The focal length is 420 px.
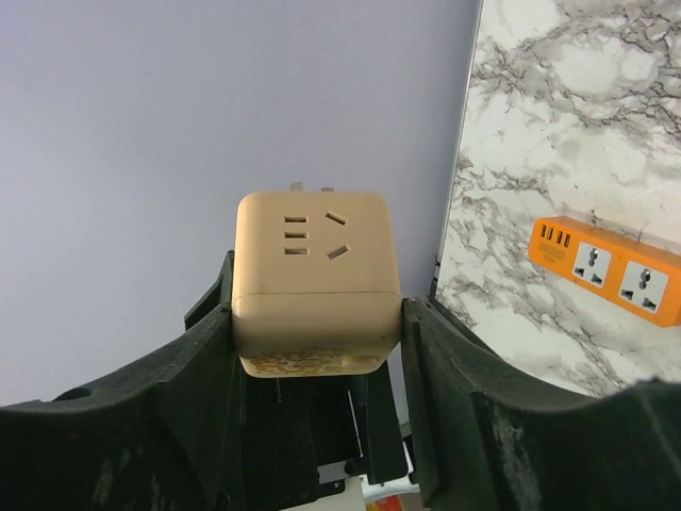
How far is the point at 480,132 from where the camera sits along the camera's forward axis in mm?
566

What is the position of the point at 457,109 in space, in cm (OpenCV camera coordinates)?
(17.7, -23.3, 65.0)

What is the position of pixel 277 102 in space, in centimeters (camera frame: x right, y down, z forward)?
(-9.1, -21.3, 57.0)

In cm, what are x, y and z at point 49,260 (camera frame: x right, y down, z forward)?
(-39.2, 0.2, 55.0)

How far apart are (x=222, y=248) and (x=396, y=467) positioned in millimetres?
472

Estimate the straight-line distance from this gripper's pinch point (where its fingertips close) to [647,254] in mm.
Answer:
312

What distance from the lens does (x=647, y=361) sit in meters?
0.363

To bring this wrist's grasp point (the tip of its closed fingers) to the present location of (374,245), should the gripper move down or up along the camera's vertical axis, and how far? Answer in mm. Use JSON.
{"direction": "up", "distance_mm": 24}

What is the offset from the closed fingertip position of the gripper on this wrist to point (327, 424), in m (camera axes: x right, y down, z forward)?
(-0.004, 0.076, 0.092)

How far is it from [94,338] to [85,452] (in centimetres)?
65.7

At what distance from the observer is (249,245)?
0.136 meters

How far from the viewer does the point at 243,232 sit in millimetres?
139

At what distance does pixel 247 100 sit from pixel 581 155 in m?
0.410

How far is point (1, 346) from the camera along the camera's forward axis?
0.570 metres

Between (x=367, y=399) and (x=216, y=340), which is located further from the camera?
(x=367, y=399)

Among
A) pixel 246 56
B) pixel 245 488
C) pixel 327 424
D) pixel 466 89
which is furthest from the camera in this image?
pixel 466 89

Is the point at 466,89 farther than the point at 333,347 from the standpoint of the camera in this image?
Yes

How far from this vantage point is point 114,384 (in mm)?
79

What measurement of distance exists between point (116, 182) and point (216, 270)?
181 mm

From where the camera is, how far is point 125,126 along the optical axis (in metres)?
0.523

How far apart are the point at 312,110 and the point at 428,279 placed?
0.360 m

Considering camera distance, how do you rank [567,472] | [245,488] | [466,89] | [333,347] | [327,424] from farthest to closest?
[466,89] → [327,424] → [245,488] → [333,347] → [567,472]

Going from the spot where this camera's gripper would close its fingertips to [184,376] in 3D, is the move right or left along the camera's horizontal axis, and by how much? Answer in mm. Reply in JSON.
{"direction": "left", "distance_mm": 27}

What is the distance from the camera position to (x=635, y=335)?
373 millimetres

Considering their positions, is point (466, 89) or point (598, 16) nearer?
point (598, 16)

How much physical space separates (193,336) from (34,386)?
0.677 m

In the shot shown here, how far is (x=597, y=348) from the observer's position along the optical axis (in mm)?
411
